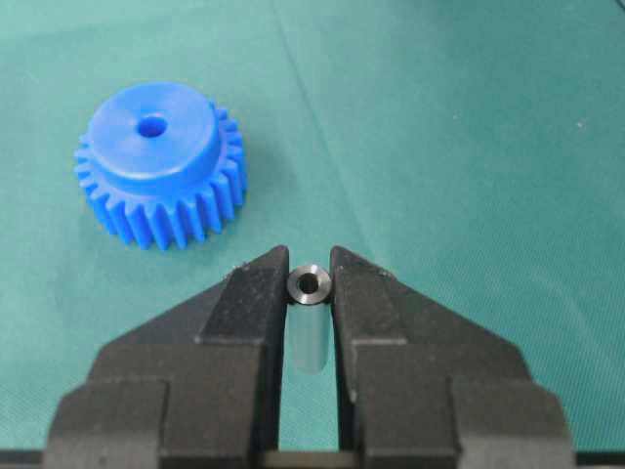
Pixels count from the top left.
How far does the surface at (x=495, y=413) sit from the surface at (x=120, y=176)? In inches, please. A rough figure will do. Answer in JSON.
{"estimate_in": 9}
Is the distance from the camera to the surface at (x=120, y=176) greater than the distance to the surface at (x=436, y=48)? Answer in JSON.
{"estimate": false}
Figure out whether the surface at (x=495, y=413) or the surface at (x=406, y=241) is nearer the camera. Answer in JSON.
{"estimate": "surface at (x=495, y=413)"}
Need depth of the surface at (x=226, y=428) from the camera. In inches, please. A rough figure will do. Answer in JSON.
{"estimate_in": 3}
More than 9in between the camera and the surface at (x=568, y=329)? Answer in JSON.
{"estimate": true}
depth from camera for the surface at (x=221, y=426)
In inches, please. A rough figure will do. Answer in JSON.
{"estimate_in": 3}
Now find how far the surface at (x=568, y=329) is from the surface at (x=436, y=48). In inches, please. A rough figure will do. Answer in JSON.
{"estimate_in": 7}
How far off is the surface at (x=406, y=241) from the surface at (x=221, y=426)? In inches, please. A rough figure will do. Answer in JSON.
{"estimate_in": 9}
